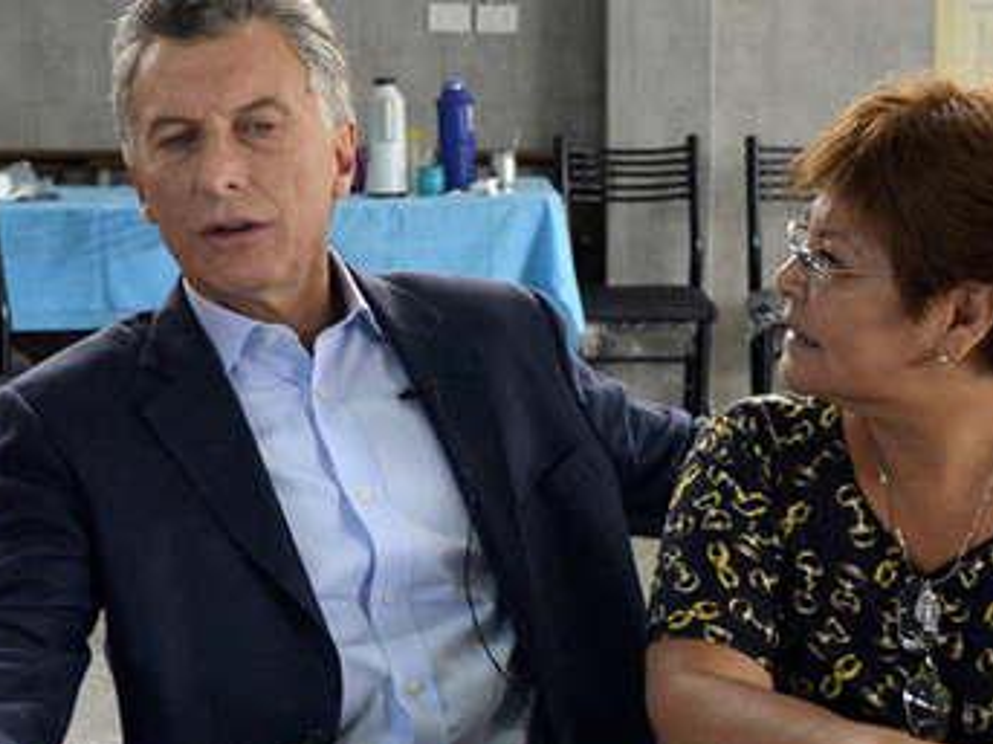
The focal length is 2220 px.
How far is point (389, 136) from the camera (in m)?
5.75
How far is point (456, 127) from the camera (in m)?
5.97
